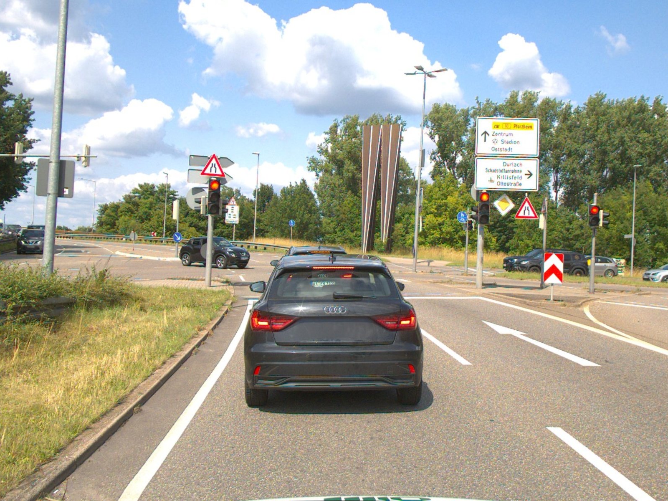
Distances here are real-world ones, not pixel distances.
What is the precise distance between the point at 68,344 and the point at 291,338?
3.91 meters

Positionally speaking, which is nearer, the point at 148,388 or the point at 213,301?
the point at 148,388

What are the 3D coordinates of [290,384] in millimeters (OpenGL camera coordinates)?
(-387, -1141, -6028)

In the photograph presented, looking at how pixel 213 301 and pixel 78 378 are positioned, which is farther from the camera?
pixel 213 301

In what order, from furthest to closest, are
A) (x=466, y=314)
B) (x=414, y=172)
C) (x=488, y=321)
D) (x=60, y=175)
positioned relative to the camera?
(x=414, y=172) > (x=466, y=314) > (x=488, y=321) > (x=60, y=175)

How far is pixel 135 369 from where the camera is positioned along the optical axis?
7504 millimetres

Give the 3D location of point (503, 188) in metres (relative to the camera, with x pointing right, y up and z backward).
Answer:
(6.00, 2.10, -23.83)

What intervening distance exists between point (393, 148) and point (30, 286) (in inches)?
2228

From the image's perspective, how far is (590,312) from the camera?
15.6 meters

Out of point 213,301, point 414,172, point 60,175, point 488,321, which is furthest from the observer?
point 414,172

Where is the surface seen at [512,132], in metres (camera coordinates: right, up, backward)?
(6.35, 3.99, -23.88)

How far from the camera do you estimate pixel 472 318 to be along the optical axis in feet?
46.1

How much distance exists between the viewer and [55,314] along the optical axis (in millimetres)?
10406

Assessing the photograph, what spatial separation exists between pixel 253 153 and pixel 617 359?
5317 centimetres

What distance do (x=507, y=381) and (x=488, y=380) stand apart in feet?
0.80

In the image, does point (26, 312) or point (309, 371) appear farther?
point (26, 312)

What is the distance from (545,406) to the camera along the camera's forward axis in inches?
259

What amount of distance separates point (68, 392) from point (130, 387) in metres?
0.68

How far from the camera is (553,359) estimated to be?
932cm

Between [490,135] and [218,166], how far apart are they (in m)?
9.61

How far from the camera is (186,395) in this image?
6.96 m

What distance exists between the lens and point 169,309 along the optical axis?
13.6 m

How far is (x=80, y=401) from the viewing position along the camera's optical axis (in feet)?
19.1
